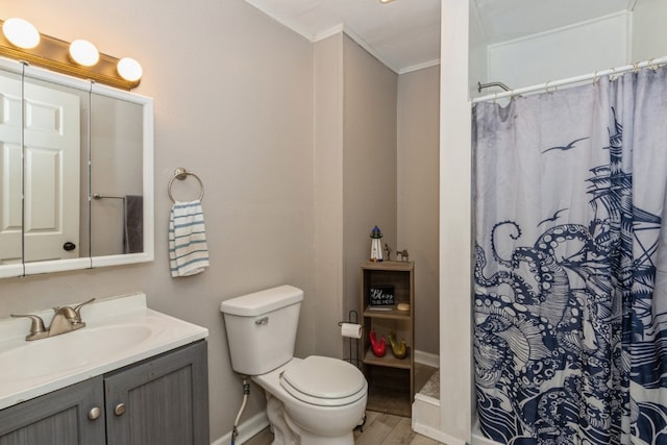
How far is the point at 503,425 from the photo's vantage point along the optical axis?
68.4 inches

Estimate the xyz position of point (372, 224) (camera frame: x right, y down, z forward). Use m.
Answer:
(0.30, 0.02, 2.56)

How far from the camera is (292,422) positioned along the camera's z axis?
1703 millimetres

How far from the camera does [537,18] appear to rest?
6.97 feet

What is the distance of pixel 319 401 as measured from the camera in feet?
5.01

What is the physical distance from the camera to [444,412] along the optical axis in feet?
6.07

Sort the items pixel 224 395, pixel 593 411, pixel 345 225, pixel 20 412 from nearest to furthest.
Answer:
pixel 20 412 < pixel 593 411 < pixel 224 395 < pixel 345 225

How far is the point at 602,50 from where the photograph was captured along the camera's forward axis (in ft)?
6.97

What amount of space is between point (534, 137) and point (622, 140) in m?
0.33

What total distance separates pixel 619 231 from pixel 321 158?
1.64 metres

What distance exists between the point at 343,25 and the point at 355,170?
3.07ft

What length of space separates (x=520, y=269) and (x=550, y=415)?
708mm

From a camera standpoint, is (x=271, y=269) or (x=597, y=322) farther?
(x=271, y=269)

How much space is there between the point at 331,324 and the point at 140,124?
5.24 ft

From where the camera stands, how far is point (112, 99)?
1.35m

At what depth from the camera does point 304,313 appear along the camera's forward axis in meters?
2.28

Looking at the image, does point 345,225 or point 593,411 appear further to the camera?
point 345,225

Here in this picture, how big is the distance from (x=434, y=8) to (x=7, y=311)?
2504 mm

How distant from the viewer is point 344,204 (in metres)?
2.23

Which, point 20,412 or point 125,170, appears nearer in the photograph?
point 20,412

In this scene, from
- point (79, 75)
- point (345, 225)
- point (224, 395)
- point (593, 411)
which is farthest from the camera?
point (345, 225)

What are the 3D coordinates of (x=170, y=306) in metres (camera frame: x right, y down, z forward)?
(-0.76, 0.39, 1.56)

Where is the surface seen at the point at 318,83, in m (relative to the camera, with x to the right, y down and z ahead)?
(-0.10, -0.95, 2.32)
